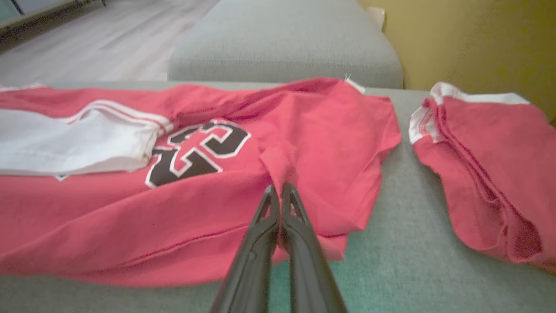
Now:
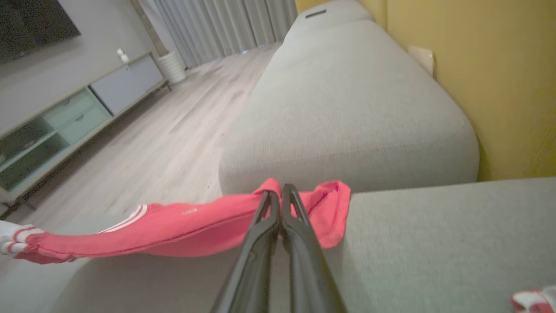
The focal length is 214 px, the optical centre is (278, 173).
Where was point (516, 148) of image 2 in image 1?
[428, 82]
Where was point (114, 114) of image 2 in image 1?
[25, 12]
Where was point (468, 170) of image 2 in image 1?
hidden
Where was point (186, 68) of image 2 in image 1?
out of view
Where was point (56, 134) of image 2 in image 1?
out of view
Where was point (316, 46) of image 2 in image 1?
out of view
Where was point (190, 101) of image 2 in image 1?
[130, 22]
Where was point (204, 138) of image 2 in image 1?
[145, 61]
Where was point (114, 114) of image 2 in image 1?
[24, 13]
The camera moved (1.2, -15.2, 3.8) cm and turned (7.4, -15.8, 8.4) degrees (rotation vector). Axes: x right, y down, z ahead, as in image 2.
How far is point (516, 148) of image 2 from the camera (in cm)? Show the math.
In image 1: (428, 82)
Lens distortion: too large to triangulate
Depth by eye: about 32.9 cm
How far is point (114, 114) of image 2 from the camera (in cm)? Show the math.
In image 1: (24, 13)
Lens distortion: too large to triangulate
Depth by eye: about 204.1 cm
